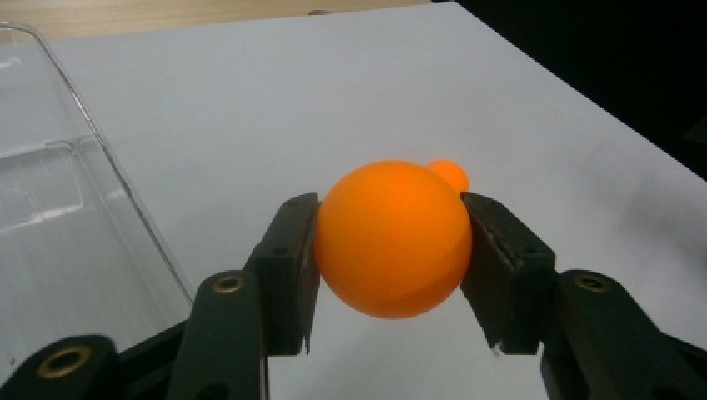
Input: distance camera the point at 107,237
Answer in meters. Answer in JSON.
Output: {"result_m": 0.200}
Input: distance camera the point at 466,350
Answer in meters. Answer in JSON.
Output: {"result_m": 0.221}
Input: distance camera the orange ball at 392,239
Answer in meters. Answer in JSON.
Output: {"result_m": 0.069}
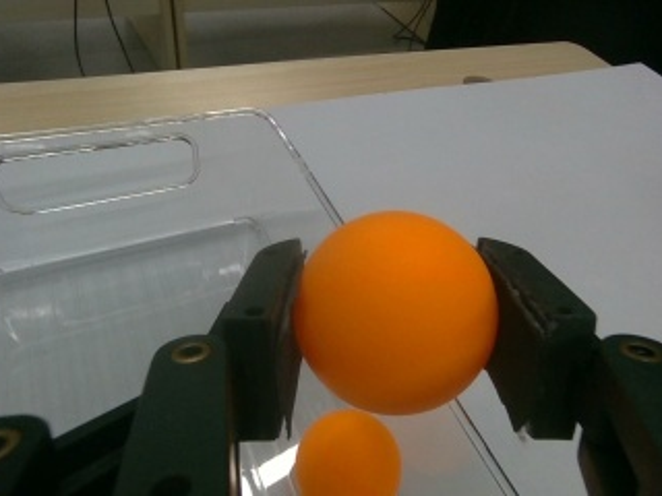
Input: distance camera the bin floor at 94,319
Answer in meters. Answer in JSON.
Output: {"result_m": 0.223}
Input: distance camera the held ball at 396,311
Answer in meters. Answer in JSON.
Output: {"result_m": 0.071}
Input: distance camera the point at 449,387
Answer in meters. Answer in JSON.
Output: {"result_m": 0.078}
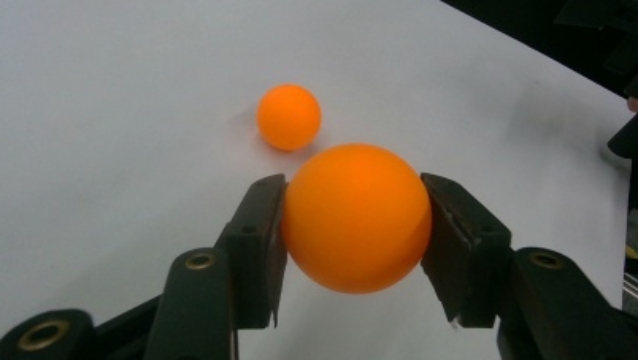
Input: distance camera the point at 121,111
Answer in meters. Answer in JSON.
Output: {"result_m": 0.210}
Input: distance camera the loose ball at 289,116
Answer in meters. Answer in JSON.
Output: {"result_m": 0.197}
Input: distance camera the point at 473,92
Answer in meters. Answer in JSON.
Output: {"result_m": 0.334}
